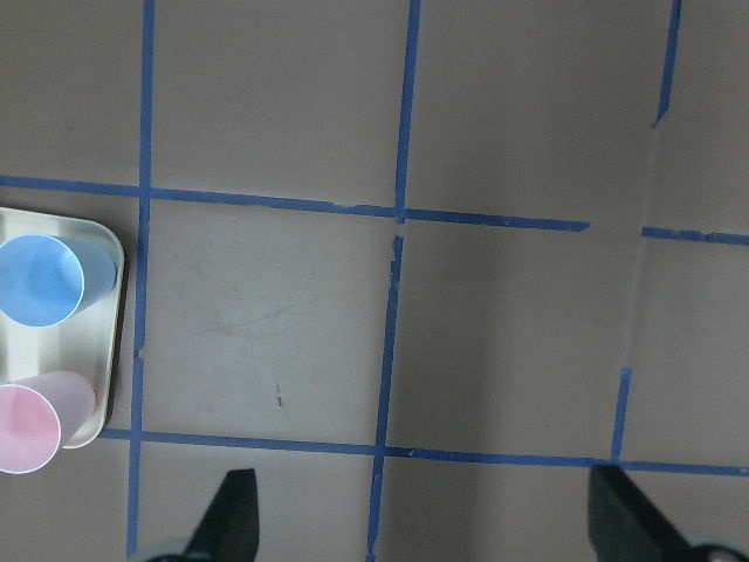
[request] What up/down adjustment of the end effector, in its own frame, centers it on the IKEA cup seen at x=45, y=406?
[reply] down by 3.3in
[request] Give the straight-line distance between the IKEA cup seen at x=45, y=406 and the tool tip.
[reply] 17.3in
